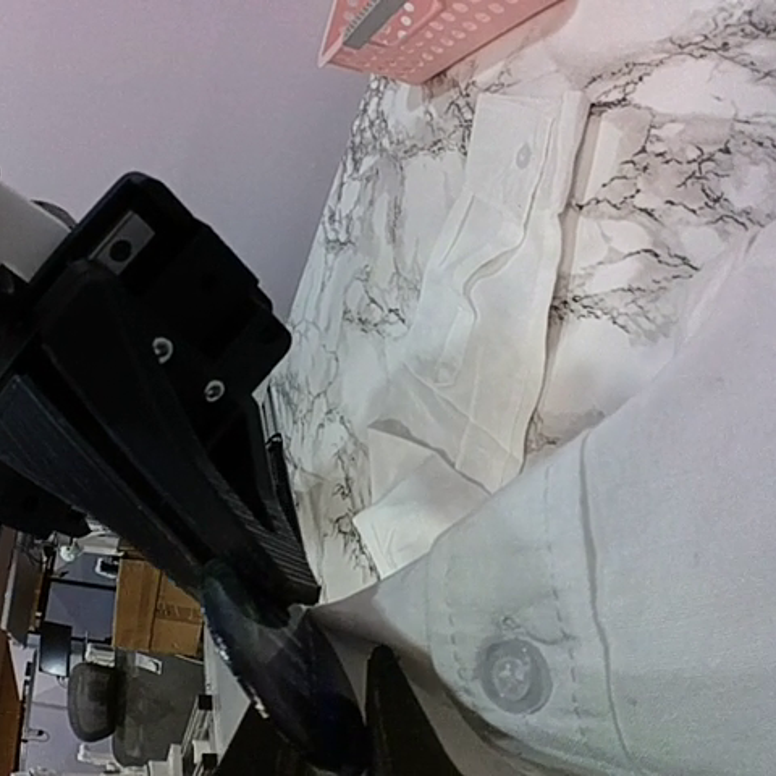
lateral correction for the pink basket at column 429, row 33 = 6.6 centimetres right
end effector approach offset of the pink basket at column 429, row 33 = 30.1 centimetres
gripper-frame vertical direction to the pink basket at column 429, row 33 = up
